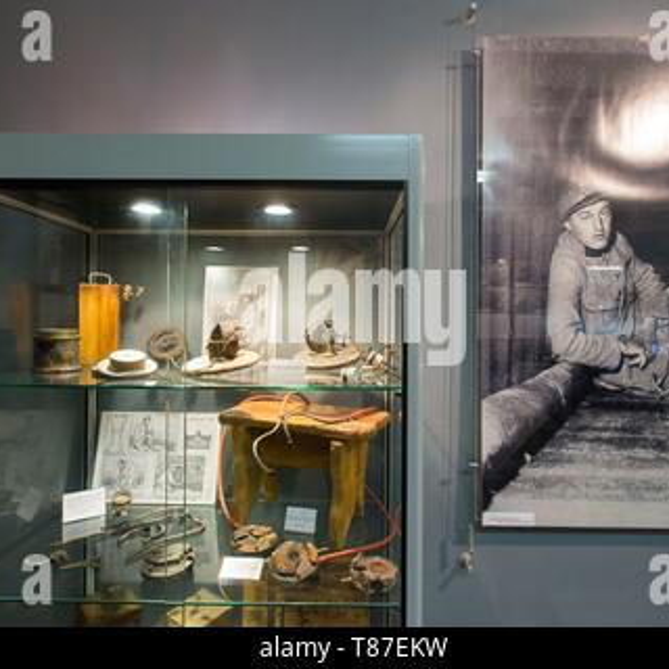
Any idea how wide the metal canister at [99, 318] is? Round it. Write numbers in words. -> nine centimetres
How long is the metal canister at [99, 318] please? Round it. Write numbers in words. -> twenty-one centimetres
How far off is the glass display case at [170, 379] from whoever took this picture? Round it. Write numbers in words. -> one hundred forty-nine centimetres
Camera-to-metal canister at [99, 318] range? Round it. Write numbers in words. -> one hundred fifty-one centimetres
